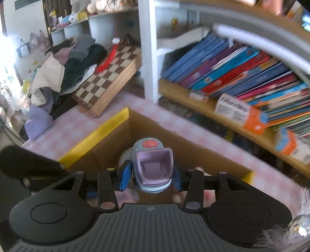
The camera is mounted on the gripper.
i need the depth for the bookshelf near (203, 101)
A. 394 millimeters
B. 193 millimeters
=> A
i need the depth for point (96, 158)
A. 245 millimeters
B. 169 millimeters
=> A
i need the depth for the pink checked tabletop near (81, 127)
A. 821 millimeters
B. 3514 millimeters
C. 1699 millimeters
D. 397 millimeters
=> D
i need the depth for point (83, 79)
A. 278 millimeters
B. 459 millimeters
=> B
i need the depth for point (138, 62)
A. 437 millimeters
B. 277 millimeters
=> A
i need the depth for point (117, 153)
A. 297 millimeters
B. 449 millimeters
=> A
